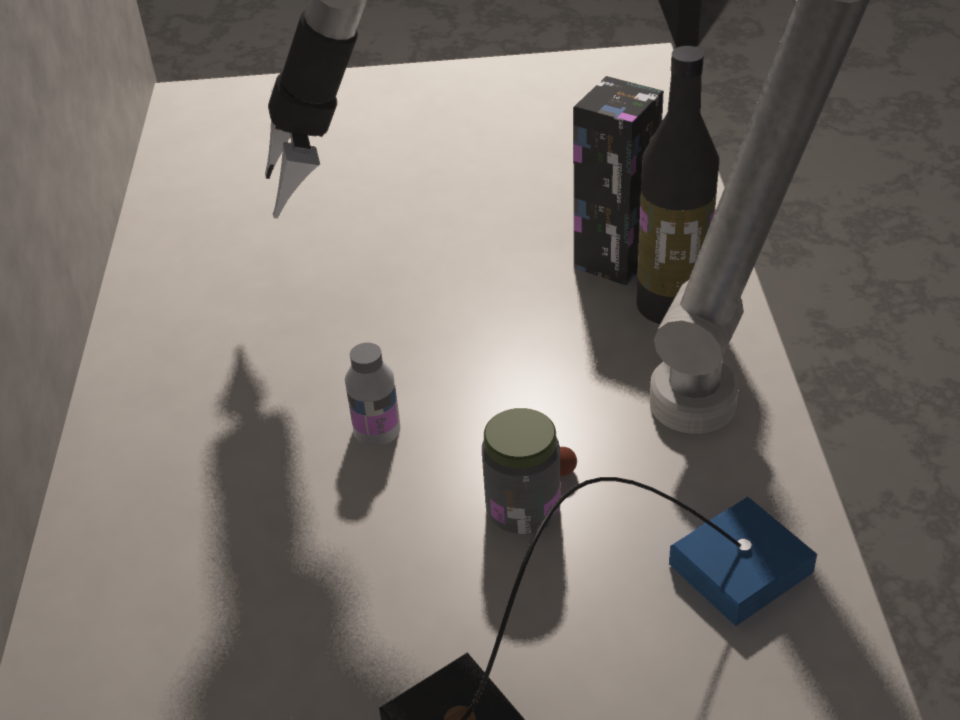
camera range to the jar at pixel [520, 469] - 1.07 m
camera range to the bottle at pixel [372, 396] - 1.18 m
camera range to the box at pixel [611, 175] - 1.30 m
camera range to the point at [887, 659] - 1.01 m
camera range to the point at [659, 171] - 1.21 m
